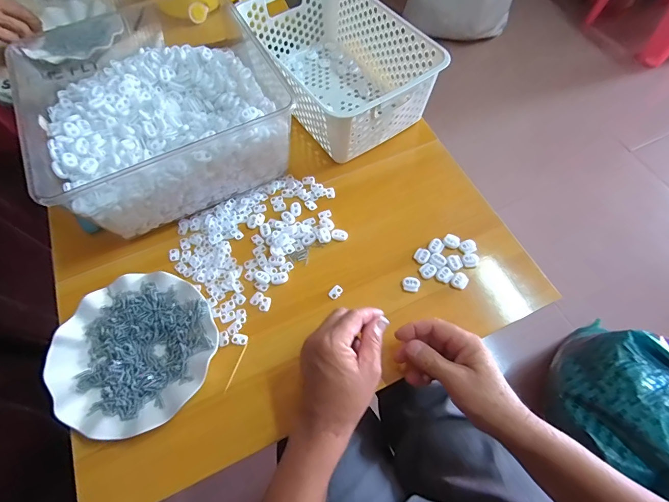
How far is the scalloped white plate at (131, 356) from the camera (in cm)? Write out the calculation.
Opposite edges: (46, 355), (214, 355)
Physical span ≈ 20.0 cm
Span in pixels = 214 - 46 = 168 px
Focal length ≈ 350 px
Distance = focal length * physical span / span in pixels = 350 * 20.0 / 168 = 41.7 cm
